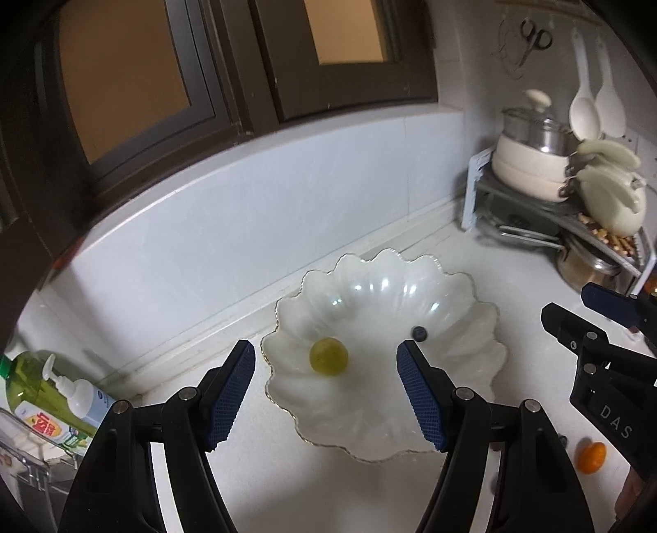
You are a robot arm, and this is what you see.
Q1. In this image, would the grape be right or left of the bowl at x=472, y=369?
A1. Left.

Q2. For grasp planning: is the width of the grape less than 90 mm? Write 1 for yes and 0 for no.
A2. 1

